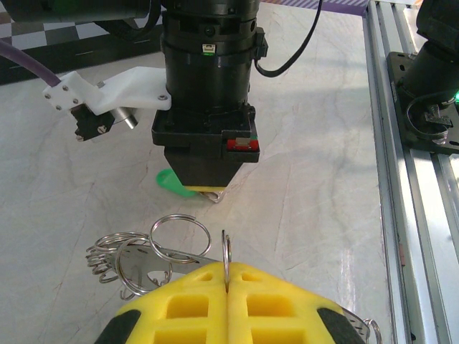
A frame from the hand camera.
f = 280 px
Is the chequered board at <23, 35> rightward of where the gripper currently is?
No
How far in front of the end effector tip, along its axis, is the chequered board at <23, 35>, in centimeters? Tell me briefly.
To be level with the chequered board at <23, 35>, the gripper must still advance 34.4 centimeters.
